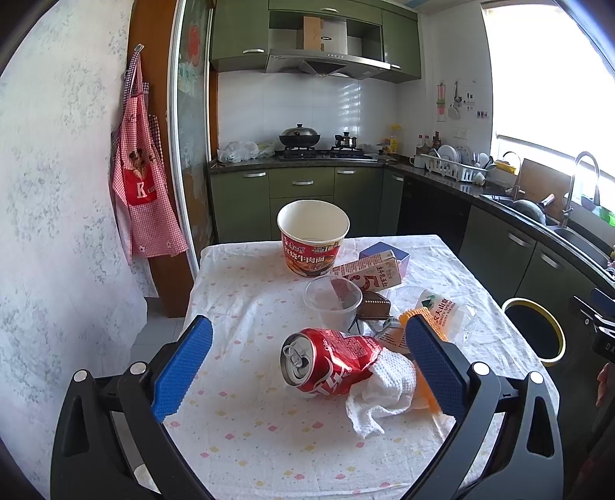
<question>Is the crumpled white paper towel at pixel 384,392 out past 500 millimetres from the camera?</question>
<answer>No.</answer>
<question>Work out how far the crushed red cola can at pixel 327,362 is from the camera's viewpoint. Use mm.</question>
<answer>196 millimetres.</answer>
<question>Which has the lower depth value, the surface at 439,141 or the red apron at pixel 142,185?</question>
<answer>The red apron at pixel 142,185.</answer>
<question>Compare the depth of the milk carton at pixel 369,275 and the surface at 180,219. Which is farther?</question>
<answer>The surface at 180,219.</answer>
